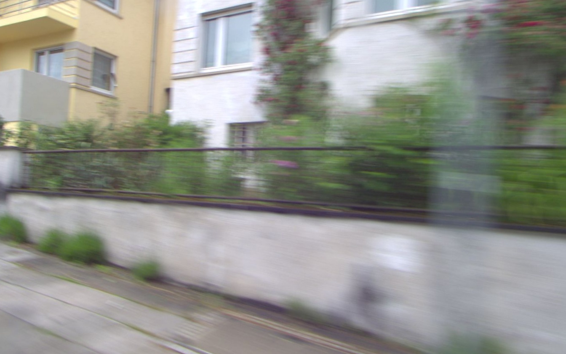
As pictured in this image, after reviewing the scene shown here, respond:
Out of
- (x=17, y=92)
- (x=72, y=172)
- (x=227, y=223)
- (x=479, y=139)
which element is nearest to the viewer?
(x=479, y=139)

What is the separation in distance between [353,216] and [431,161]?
884mm

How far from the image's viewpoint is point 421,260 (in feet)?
12.5

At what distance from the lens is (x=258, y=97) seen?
1017 centimetres

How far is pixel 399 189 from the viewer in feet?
14.1

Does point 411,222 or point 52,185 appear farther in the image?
point 52,185

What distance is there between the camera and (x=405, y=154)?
4.06 meters

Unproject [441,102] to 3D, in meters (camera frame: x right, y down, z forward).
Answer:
(1.44, -0.66, 3.95)

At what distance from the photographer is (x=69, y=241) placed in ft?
18.5

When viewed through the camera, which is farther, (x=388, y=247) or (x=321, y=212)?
(x=321, y=212)

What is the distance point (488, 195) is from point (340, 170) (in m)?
1.39

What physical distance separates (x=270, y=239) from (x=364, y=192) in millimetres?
1094

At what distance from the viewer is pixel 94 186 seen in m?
6.17

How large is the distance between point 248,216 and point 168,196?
4.46 ft

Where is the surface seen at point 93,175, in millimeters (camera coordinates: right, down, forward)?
(-3012, -21, 6392)

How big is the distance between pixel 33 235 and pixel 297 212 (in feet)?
15.0

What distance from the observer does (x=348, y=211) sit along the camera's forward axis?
4.28 metres

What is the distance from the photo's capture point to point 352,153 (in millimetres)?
4423

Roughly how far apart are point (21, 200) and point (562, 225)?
7214 mm

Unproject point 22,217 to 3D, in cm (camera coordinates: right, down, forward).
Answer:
(-425, 63, 646)

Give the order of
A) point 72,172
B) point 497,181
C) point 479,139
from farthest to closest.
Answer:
point 72,172 → point 497,181 → point 479,139

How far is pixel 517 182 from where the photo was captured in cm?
369
